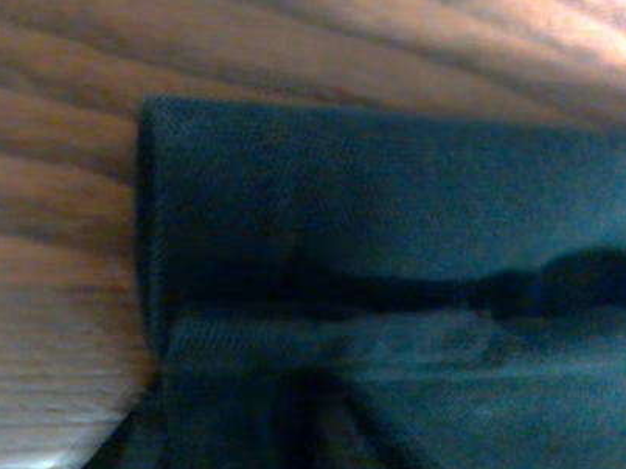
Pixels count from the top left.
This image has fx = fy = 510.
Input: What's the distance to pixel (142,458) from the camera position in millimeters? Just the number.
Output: 63
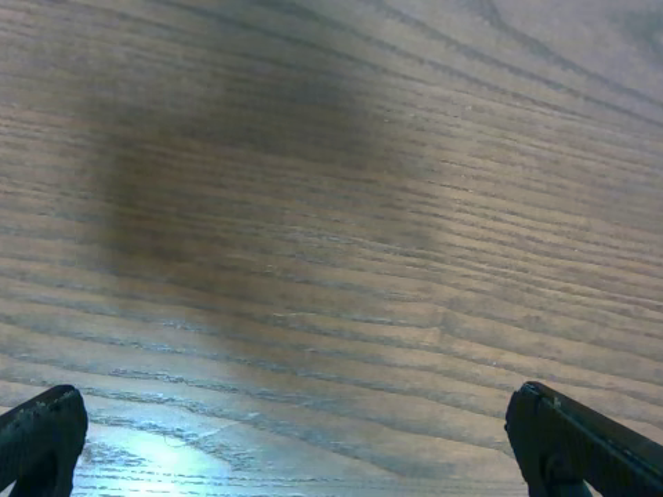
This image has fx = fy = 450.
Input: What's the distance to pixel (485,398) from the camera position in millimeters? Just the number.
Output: 227
